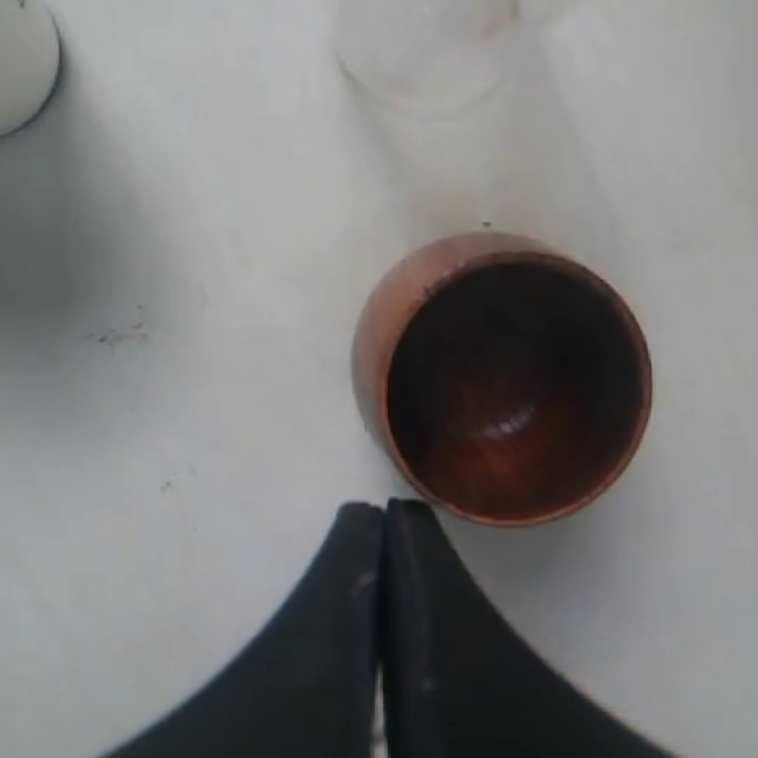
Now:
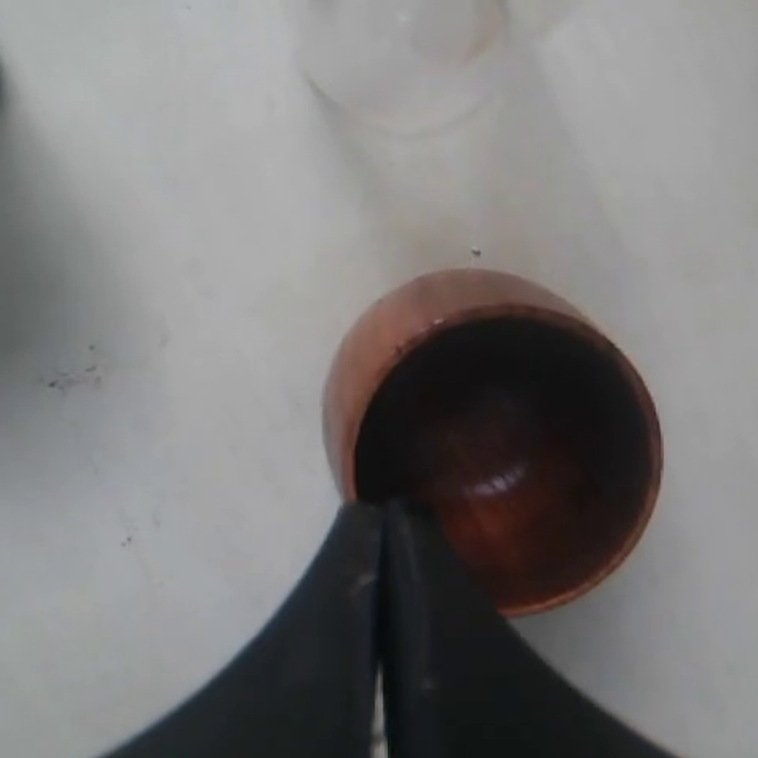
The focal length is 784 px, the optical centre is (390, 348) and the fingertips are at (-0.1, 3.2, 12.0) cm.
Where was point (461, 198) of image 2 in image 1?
[475, 176]
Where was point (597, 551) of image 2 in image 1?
[591, 472]
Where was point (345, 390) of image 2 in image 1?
[376, 332]
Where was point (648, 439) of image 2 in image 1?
[640, 369]
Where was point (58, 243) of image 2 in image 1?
[110, 212]
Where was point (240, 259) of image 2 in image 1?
[273, 229]
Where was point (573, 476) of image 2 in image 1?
[572, 417]
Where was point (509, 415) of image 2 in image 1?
[519, 360]
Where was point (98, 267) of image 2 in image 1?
[145, 234]
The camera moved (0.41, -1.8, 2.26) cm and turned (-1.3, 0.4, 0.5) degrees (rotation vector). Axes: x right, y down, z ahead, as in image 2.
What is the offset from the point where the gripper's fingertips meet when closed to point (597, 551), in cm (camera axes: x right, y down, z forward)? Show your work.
Same point in image 1: (591, 472)
Lens distortion: small
Without the rotation = (591, 472) rotated by (1.3, -0.4, -0.5) degrees = (586, 452)
Shift in y = 452 - 551 = -99 px
Pixels from centre = 452 - 348 = 104 px
Depth = (focal length * move down - pixels from centre * move ahead) / shift = (784 * (-1.8) - 104 * 2.26) / (-99) = (-1411.2 - 235.04) / (-99) = -1646.24 / (-99) = 16.6 cm
Right of the camera = (x - centre x) * depth / focal length = (597 - 390) * 16.6 / 784 = 4.4 cm
Down from the camera = (y - centre y) * depth / focal length = (551 - 348) * 16.6 / 784 = 4.3 cm
From the fingertips = (right, down, depth) - fingertips = (4.4, 4.3, 16.6) - (-0.1, 3.2, 12.0) = (4.5, 1.1, 4.6) cm
If I closed now, would that point be between the fingertips? no
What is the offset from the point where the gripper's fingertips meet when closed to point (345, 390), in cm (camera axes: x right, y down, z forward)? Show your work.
Same point in image 1: (376, 332)
Lens distortion: small
Without the rotation = (376, 332) rotated by (1.3, -0.4, -0.5) degrees = (370, 314)
Shift in y = 314 - 390 = -76 px
Pixels from centre = 314 - 348 = -34 px
Depth = (focal length * move down - pixels from centre * move ahead) / shift = (784 * (-1.8) - (-34) * 2.26) / (-76) = (-1411.2 - (-76.84)) / (-76) = -1334.36 / (-76) = 17.6 cm
Right of the camera = (x - centre x) * depth / focal length = (345 - 390) * 17.6 / 784 = -1.0 cm
Down from the camera = (y - centre y) * depth / focal length = (390 - 348) * 17.6 / 784 = 0.9 cm
From the fingertips = (right, down, depth) - fingertips = (-1.0, 0.9, 17.6) - (-0.1, 3.2, 12.0) = (-0.9, -2.3, 5.6) cm
If I closed now, would that point be between the fingertips? no
